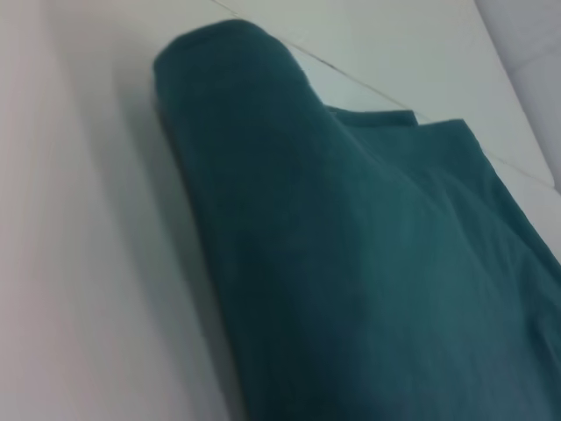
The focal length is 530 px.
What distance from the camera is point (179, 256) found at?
0.201 metres

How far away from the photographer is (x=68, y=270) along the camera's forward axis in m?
0.169

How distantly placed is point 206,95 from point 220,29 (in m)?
0.028

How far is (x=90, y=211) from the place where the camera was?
0.602 ft

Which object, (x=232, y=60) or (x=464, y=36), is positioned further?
(x=464, y=36)

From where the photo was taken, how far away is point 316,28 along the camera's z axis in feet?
1.237

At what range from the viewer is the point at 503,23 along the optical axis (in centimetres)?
77.1

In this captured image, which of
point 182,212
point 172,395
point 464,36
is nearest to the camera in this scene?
point 172,395

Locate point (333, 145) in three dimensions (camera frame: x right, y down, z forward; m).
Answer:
(0.022, -0.025, 0.197)

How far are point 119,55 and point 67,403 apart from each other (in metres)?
0.142

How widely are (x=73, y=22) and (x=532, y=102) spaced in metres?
0.674

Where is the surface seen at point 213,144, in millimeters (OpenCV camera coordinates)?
(-23, -26, 200)

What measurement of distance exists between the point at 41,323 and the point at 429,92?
415 mm

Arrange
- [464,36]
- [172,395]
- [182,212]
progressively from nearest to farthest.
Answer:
[172,395]
[182,212]
[464,36]

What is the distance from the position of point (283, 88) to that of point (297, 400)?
11.1 centimetres

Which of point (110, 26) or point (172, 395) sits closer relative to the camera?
point (172, 395)

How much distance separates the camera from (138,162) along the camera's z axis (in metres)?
0.207

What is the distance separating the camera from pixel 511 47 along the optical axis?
759 millimetres

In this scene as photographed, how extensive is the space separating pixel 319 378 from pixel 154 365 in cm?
5.4

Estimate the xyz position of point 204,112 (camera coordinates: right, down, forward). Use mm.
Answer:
(-26, -38, 203)

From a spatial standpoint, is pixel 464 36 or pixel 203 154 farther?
pixel 464 36

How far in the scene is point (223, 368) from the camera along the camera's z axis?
0.635 ft

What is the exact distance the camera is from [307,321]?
177 millimetres
